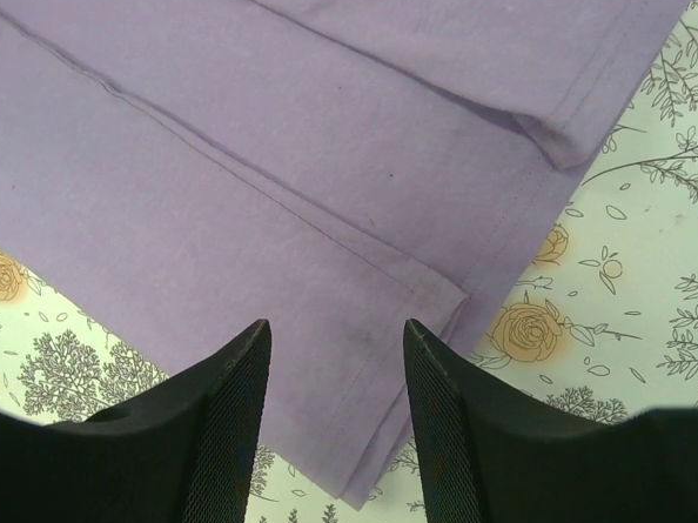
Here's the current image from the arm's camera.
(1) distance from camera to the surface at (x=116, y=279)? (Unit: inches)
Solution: ~9.3 inches
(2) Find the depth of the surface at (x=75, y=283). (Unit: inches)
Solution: ~9.5 inches
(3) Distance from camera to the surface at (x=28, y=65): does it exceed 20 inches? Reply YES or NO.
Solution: NO
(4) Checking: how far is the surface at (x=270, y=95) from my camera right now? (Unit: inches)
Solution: ~8.5 inches
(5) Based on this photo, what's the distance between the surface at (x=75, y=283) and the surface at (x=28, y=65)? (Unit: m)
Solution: ~0.117 meters
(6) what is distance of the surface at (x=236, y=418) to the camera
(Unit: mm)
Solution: ~100 millimeters
